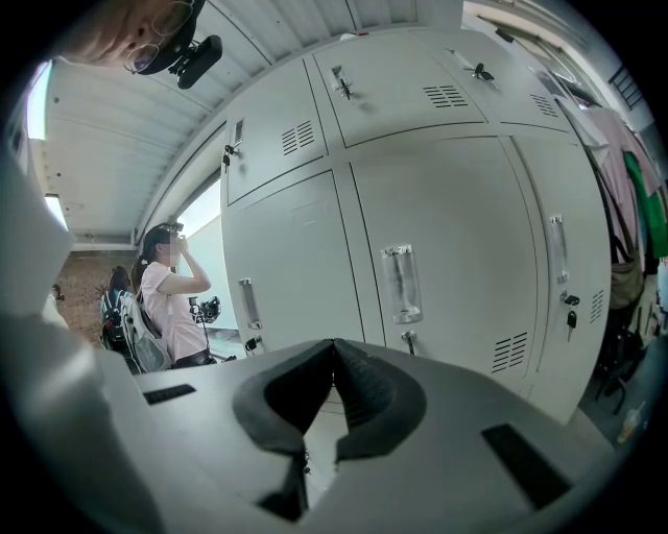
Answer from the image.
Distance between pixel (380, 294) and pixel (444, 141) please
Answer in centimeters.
25.7 cm
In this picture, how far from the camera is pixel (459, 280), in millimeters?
179 mm
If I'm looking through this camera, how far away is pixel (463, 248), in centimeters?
17.6 cm
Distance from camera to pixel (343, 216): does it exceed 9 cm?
yes
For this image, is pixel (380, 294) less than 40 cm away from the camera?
yes
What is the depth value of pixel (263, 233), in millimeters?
283 mm
